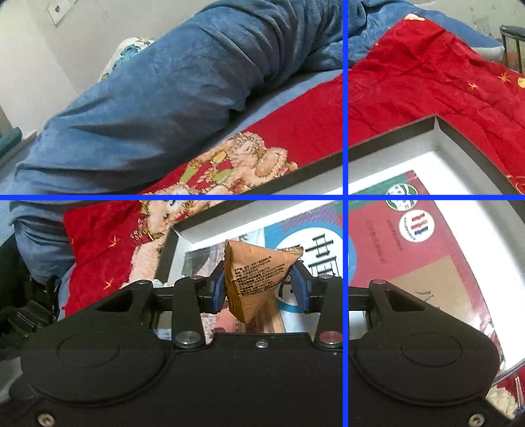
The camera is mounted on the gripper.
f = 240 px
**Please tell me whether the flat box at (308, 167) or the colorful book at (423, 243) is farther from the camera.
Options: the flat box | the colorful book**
the flat box

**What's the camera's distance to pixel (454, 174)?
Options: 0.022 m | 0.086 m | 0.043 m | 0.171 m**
0.171 m

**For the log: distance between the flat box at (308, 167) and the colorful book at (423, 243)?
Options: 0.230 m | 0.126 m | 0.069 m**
0.126 m

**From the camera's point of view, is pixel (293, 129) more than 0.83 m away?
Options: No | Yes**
No

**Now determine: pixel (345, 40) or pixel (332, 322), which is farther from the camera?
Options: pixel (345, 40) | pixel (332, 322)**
pixel (345, 40)

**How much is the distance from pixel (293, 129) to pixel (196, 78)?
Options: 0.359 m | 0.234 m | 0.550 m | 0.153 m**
0.234 m

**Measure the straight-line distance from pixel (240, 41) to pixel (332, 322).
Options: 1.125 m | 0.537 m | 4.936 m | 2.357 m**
0.537 m

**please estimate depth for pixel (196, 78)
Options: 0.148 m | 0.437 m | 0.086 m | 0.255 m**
0.437 m

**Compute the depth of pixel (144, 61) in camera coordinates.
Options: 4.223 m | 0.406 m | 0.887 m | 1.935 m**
0.406 m

